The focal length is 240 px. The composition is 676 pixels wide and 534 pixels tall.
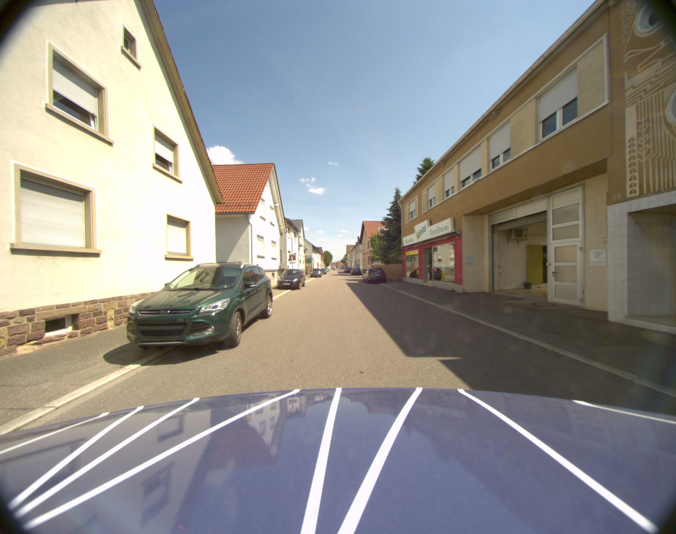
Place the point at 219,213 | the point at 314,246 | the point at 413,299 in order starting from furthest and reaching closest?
the point at 314,246 → the point at 219,213 → the point at 413,299

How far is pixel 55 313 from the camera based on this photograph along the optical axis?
15.7 feet

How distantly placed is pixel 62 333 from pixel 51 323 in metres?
0.54

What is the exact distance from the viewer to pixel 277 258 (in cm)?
2162

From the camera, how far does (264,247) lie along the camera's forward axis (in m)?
18.0

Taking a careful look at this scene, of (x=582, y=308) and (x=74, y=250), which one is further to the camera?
(x=582, y=308)

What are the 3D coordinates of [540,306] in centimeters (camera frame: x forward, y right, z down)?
(851, 722, 132)

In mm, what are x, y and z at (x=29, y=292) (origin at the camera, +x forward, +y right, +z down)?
(4420, -5767, 434)

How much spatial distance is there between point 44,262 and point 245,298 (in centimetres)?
380

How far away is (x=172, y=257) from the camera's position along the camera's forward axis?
333 inches

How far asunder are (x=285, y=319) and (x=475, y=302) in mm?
7737

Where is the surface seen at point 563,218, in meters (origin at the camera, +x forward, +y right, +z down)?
(7.93, 7.51, -1.70)

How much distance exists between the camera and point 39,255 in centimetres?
450

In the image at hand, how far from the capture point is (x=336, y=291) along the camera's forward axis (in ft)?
52.7

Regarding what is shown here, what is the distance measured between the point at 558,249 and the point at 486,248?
12.8ft

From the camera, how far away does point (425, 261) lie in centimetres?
1723

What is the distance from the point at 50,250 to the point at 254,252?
35.5 ft

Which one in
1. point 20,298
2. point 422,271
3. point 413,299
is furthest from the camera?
point 422,271

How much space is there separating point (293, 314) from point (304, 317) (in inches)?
24.5

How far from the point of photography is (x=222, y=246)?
1494 cm

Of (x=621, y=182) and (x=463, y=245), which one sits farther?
(x=463, y=245)

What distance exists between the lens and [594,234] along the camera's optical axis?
6977 millimetres

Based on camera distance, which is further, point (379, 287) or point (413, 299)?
point (379, 287)
